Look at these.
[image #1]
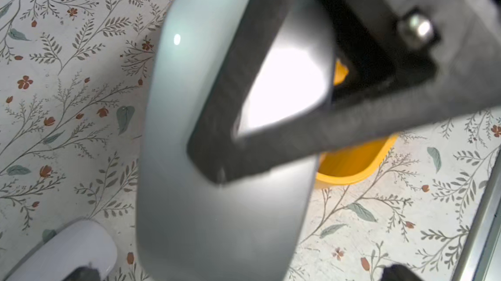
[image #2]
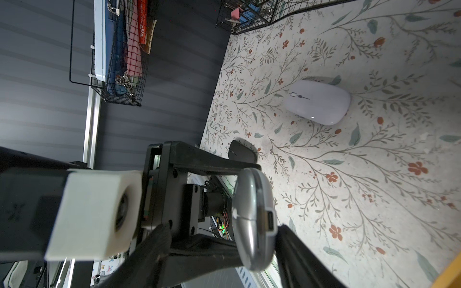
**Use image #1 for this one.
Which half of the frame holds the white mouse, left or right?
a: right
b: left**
b

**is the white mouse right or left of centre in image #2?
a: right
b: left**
a

